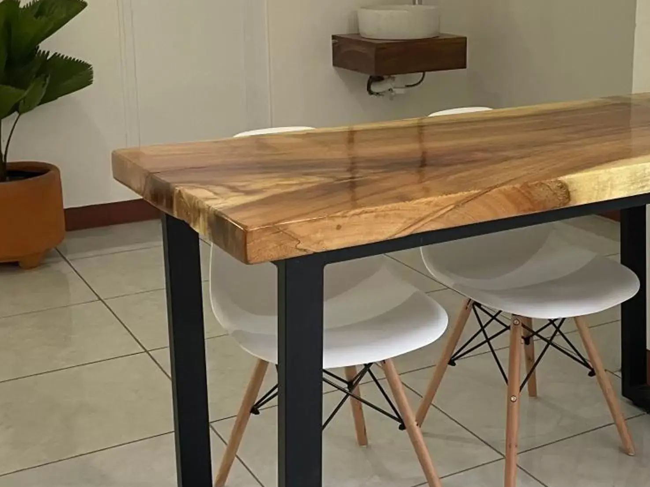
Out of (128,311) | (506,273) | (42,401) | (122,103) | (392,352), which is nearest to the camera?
(392,352)

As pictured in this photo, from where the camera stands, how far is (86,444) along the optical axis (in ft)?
8.01

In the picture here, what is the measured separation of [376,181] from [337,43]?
3054 mm

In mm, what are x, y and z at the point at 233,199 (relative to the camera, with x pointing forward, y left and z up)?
(1437, 128, 64)

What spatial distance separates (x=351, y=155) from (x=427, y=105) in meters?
3.20

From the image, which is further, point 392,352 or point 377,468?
point 377,468

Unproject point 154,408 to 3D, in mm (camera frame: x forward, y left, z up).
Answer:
(2611, 424, -411)

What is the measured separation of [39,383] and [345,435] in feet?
2.91

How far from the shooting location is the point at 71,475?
7.57ft

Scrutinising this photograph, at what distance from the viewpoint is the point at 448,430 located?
2419 millimetres

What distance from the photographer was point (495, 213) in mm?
1470

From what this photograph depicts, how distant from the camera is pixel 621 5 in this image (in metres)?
3.81

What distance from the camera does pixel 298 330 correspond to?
141cm

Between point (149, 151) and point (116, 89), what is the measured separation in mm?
2494

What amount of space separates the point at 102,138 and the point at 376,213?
3.01 m

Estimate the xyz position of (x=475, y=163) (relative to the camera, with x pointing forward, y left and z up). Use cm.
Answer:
(162, -25, 13)

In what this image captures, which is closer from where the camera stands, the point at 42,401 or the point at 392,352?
the point at 392,352

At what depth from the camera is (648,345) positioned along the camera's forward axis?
2.50 m

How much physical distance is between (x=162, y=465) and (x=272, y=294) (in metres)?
0.54

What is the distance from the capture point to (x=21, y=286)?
3581 millimetres

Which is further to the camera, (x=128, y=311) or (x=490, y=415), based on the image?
(x=128, y=311)

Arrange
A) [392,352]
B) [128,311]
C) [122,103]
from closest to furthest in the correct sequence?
[392,352], [128,311], [122,103]

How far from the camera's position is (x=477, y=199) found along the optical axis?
144 cm
